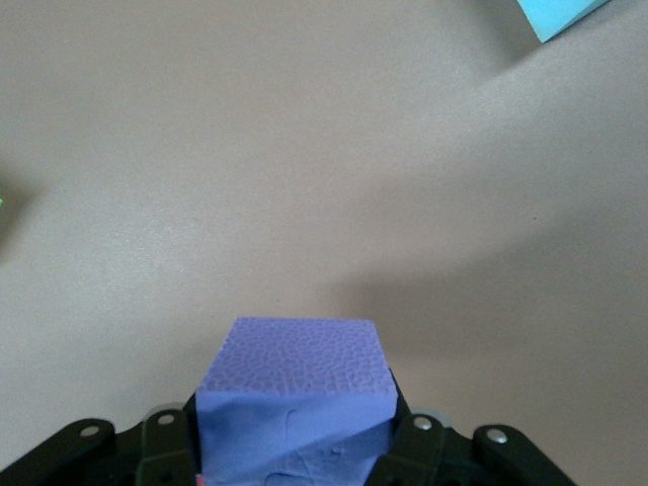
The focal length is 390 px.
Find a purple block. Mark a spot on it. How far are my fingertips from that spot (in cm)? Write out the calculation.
Where the fingertips would meet: pixel (302, 395), depth ~ 16.4 cm
Purple block: pixel (296, 395), depth ~ 11.0 cm
Forward = object depth - fingertip depth = 11.0 - 16.4 = -5.4 cm
Right of the fingertips ~ 0.2 cm
Down from the fingertips ~ -2.1 cm
Distance = sqrt(forward**2 + right**2 + down**2) = sqrt((-5.4)**2 + 0.2**2 + (-2.1)**2) = 5.8 cm
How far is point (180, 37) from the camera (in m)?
0.24
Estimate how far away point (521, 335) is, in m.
0.26
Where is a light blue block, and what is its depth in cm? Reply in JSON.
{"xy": [550, 17], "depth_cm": 22.4}
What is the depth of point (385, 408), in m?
0.11
